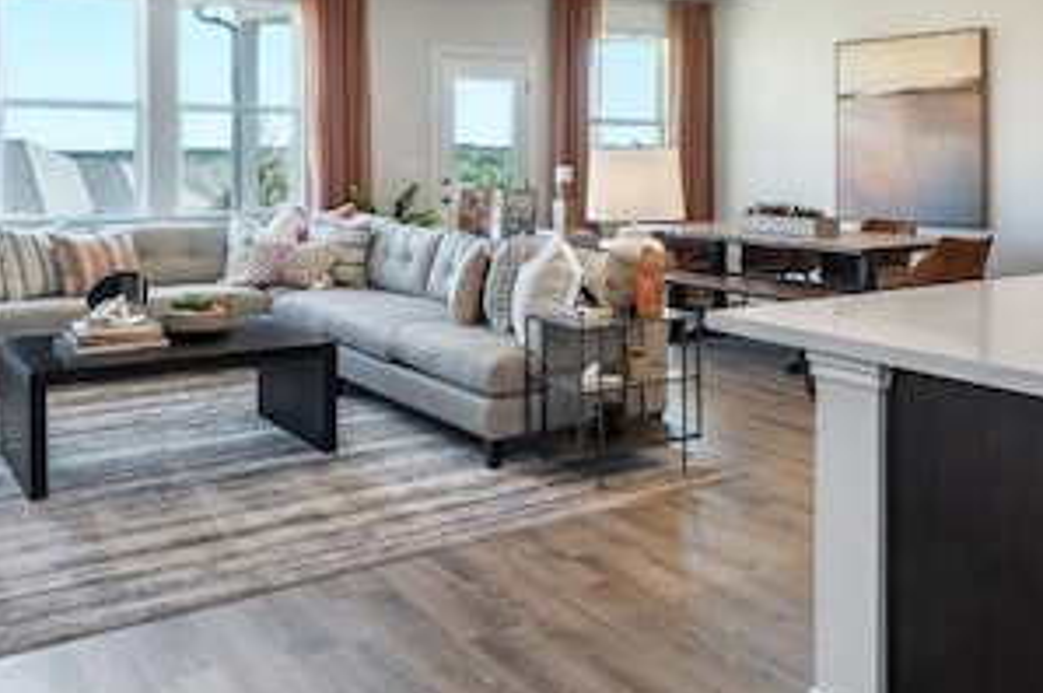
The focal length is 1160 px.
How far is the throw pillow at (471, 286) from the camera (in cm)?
527.7
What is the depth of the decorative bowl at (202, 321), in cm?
482.4
